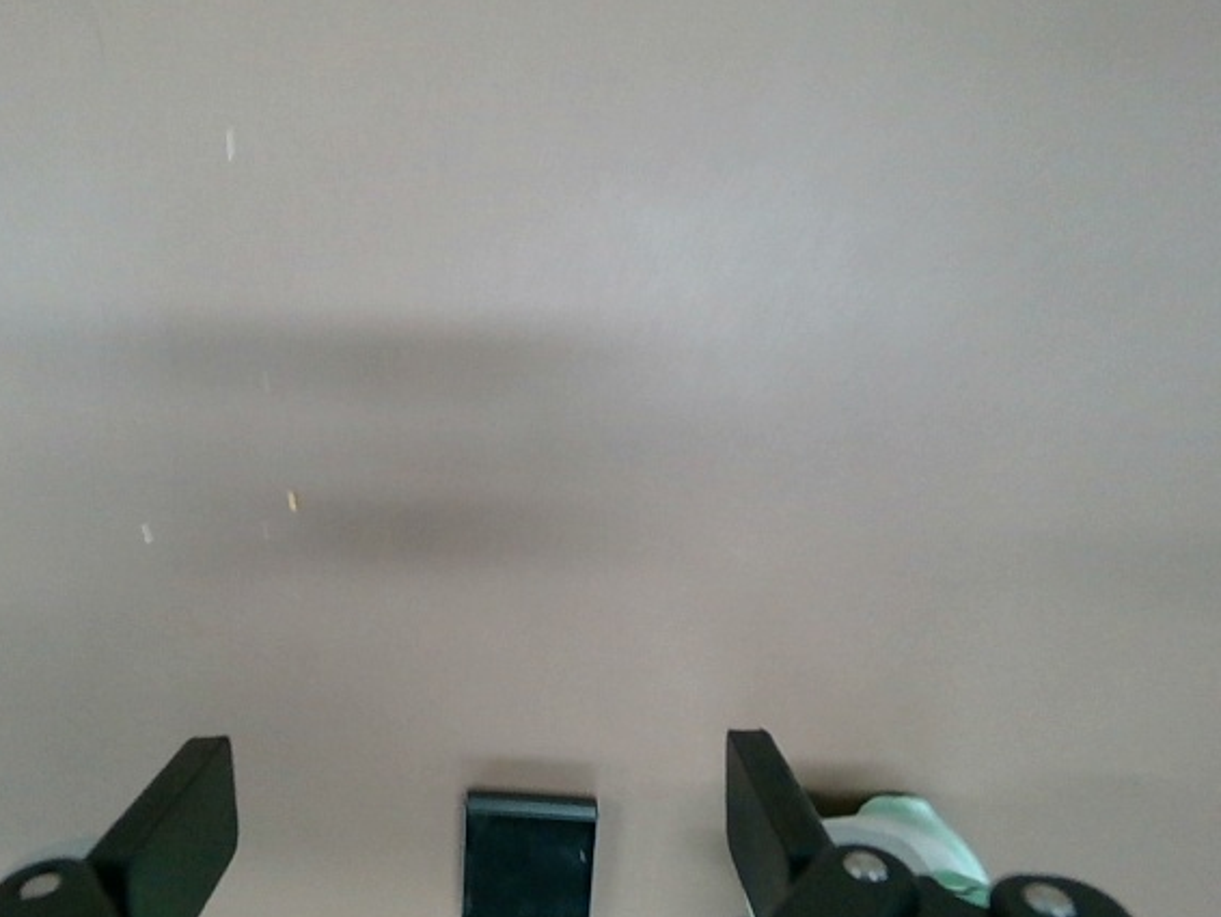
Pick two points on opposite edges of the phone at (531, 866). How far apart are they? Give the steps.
Actual span ≈ 7.0 cm
Opposite edges: (462, 862), (591, 871)
Span in pixels = sqrt((591 - 462)^2 + (871 - 862)^2) = 129 px
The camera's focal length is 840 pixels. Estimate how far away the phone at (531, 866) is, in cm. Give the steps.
Distance = focal length * actual span / span in pixels = 840 * 7.0 / 129 = 45.6 cm
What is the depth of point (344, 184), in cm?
40.4
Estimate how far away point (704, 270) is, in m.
0.40
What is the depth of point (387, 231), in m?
0.41
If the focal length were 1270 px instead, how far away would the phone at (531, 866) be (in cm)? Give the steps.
Distance = focal length * actual span / span in pixels = 1270 * 7.0 / 129 = 68.9 cm
